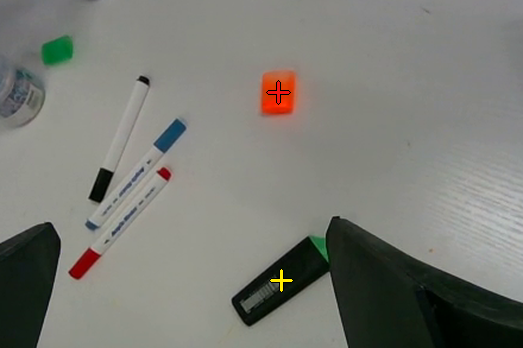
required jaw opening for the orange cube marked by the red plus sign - 2.8cm
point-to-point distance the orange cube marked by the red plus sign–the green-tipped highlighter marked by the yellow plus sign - 14.5cm
